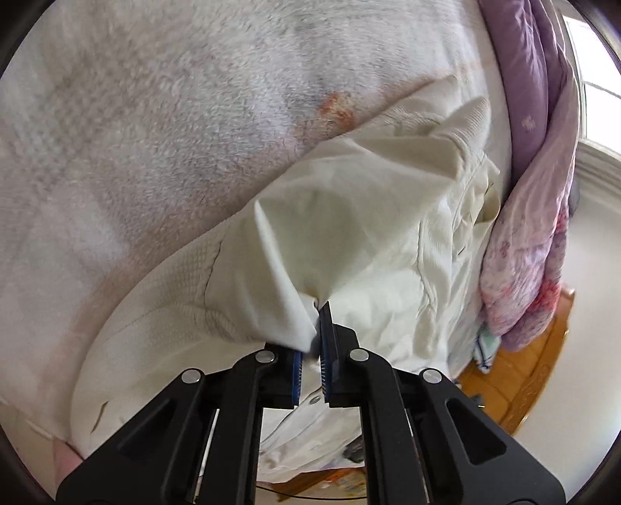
is the large jacket located at [380, 232] closer than 6.5 centimetres to the camera nope
Need the farther of the pale fuzzy blanket located at [156, 136] and point [370, 54] from the camera. point [370, 54]
How far back from the lens is the orange blotch located at [340, 115]? (Unit: centimetres) Digits only. 15.6
Which is farther away in this picture, point [115, 199] or point [345, 57]? point [345, 57]
How far off is point [166, 324] from whoever took this picture? (Unit: centimetres) Digits only. 12.4
Tell me the distance between the large jacket located at [380, 232] and point [115, 199]. (Unit: centimetres) Digits only. 15.7
What distance is point [232, 201] from the camera at? (Unit: centimetres) Digits only. 14.3
